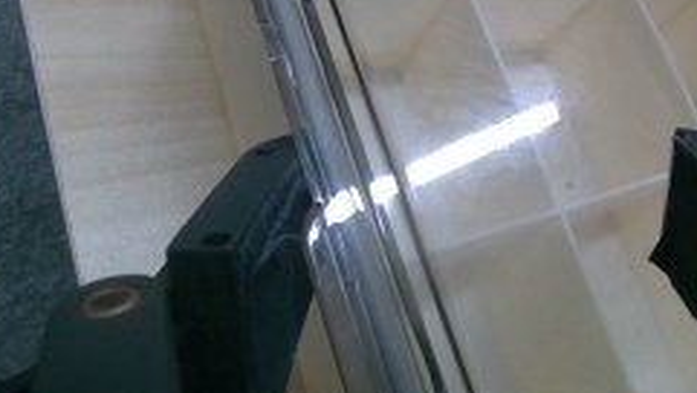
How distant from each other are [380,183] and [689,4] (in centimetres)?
17.0

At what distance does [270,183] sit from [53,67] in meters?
0.112

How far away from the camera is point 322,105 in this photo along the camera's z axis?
0.090 m

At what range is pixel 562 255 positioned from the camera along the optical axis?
139mm

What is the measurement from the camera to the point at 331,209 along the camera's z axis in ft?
0.256

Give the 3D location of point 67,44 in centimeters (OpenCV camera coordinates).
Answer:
(-7.2, -4.0, 17.1)

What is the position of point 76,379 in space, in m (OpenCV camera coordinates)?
(-0.024, 0.016, 0.061)

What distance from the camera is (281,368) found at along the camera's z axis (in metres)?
0.082

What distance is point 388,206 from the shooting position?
0.282 feet

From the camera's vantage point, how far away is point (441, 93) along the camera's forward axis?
17.1 cm

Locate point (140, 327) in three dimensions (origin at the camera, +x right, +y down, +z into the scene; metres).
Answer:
(-0.020, 0.013, 0.067)

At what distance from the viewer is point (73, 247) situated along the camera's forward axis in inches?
6.19

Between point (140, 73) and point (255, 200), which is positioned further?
point (140, 73)

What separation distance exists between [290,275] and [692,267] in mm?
58

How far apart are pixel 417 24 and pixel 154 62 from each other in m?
0.072

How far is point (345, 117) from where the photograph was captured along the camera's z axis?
0.088 m

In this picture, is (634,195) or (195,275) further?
(634,195)

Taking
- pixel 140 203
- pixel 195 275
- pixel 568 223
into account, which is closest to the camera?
pixel 195 275

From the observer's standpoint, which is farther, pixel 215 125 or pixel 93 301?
pixel 215 125

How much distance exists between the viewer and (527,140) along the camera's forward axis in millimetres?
145

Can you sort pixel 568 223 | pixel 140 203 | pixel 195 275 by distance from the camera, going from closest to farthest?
pixel 195 275 < pixel 568 223 < pixel 140 203

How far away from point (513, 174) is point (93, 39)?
11.6cm

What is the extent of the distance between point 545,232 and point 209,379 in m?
0.089
